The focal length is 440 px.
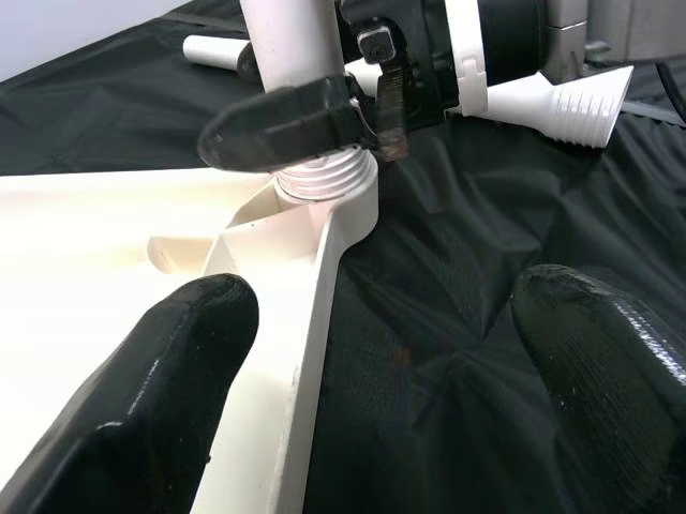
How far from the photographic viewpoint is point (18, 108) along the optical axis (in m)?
0.435

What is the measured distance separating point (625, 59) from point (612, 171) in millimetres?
147

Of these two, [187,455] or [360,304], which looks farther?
[360,304]

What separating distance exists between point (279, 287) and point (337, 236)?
4.0 centimetres

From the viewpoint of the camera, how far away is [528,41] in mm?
149

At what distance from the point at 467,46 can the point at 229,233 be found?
5.39 inches

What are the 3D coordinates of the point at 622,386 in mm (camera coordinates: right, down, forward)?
(41, 19, 64)

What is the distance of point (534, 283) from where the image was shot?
0.089m

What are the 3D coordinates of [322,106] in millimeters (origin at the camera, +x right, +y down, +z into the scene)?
(-8, -52, 152)

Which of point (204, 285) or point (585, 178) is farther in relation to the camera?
point (585, 178)

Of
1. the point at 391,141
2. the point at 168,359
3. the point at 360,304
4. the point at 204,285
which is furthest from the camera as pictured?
the point at 360,304

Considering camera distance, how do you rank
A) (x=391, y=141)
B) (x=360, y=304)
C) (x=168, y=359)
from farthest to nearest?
(x=360, y=304)
(x=391, y=141)
(x=168, y=359)

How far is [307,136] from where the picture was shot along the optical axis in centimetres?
15.9

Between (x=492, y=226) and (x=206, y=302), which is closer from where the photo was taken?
(x=206, y=302)

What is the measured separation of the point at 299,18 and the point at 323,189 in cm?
7.8

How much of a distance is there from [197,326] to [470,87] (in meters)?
0.134

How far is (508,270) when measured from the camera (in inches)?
8.72

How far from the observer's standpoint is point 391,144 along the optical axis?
0.511 ft

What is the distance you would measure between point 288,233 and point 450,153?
0.445 ft

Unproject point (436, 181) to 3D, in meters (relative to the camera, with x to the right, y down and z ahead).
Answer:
(0.058, -0.047, 0.279)

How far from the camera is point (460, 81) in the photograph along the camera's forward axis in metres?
0.159

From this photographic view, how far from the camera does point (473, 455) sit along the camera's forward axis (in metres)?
0.159

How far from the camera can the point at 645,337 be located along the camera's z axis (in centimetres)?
6.4
